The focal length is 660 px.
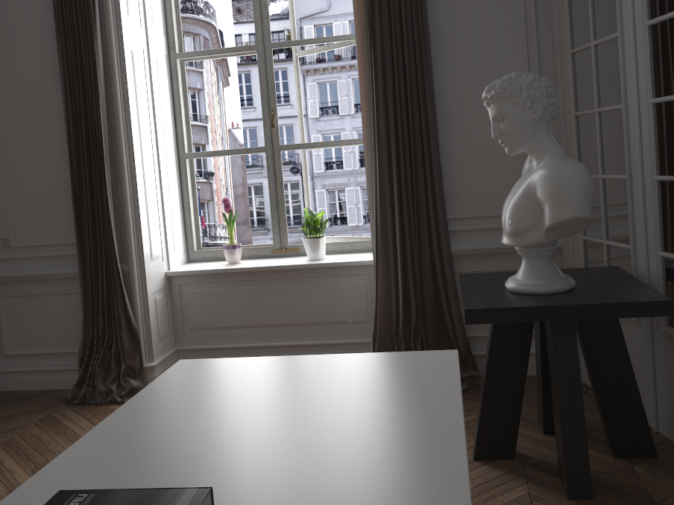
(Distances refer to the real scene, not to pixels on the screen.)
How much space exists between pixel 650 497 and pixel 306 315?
246cm

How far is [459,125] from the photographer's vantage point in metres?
3.85

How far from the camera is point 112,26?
13.3 feet

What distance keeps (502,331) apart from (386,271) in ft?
3.81

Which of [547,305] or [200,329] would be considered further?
[200,329]

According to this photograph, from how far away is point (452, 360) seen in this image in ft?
6.41

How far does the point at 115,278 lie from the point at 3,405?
3.45 feet

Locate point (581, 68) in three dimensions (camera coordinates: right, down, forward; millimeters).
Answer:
(1277, -956, 3353)

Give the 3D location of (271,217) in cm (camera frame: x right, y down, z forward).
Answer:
(-47, -26, 479)

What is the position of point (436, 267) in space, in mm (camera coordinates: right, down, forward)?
(584, 88, 3883)

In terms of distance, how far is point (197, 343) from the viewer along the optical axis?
4.69 metres

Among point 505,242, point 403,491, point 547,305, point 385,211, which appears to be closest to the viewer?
point 403,491

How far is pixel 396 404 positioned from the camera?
5.42 ft

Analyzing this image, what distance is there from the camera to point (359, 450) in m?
1.41

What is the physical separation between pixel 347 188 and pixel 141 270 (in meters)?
3.69

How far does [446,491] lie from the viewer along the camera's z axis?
1218 millimetres

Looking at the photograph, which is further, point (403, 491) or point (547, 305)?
point (547, 305)

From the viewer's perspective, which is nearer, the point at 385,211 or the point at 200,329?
the point at 385,211

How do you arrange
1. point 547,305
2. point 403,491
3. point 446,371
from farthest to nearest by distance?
point 547,305, point 446,371, point 403,491

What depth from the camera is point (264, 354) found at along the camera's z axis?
15.1ft

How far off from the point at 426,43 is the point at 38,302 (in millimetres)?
3013

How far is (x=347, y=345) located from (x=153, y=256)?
1423mm

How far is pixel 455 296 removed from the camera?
12.9 ft
